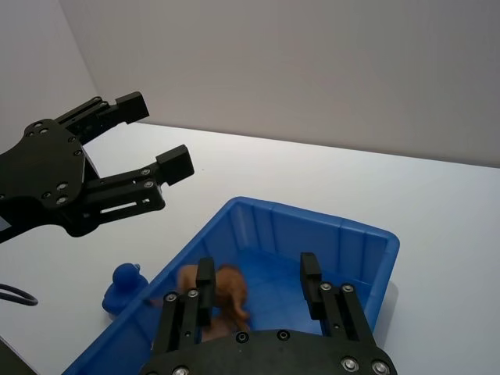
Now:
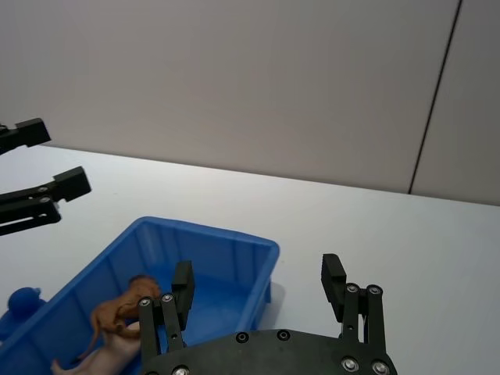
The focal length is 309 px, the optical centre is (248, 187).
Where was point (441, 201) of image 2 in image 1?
out of view
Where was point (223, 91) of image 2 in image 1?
[319, 54]
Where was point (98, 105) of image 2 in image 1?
[184, 79]
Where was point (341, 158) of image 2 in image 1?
[464, 129]
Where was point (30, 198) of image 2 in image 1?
[134, 181]
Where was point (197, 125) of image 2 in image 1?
[286, 96]
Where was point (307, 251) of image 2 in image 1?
[423, 243]
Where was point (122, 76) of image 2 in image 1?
[208, 47]
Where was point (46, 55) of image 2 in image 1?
[137, 33]
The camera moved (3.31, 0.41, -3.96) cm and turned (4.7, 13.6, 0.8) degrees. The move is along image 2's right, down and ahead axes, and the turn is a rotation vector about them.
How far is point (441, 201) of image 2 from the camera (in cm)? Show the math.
Same point in image 1: out of view, so can't triangulate
Depth: about 49.1 cm
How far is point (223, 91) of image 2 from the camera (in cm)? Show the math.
Same point in image 1: (319, 54)
Lens distortion: small
Without the rotation = (319, 54) rotated by (-4.7, -13.6, -0.8) degrees = (242, 86)
Shift in x = 242 - 223 = 19 px
Pixels from centre = 242 - 248 = -6 px
Depth = (focal length * move right - pixels from centre * move ahead) / shift = (309 * 3.31 - (-6) * (-3.96)) / 19 = (1022.79 - 23.76) / 19 = 999.03 / 19 = 52.6 cm
